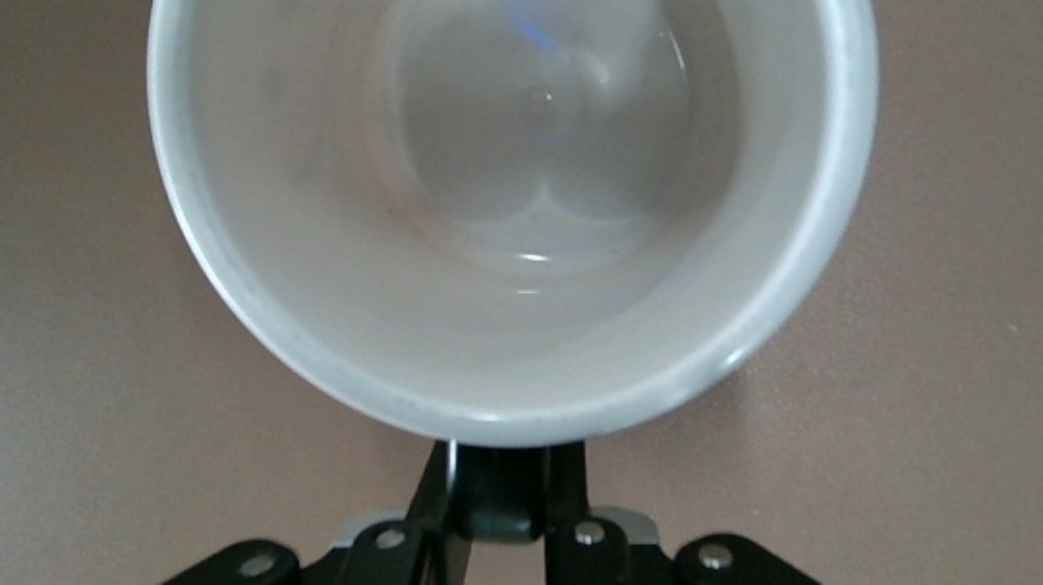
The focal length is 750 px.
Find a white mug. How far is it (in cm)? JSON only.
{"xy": [512, 68], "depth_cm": 18.2}
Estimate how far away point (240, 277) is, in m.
0.099
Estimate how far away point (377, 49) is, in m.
0.174
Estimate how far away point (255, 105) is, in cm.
12.4
